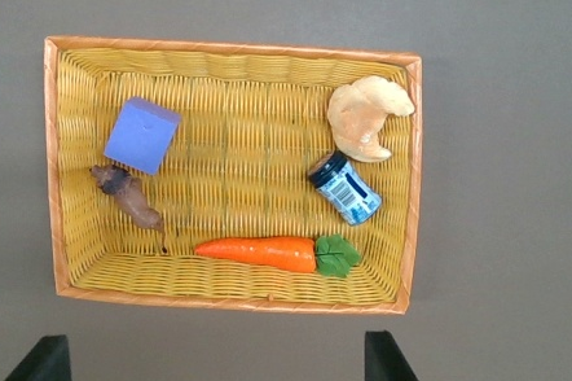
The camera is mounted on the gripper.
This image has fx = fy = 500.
From the camera's view, compared with the yellow basket at (x=251, y=103), is the purple-blue block at (x=144, y=128) right or left?
=> left
Is the yellow basket at (x=251, y=103) too big across to fit between gripper fingers set to 60 cm? True or false?
=> false
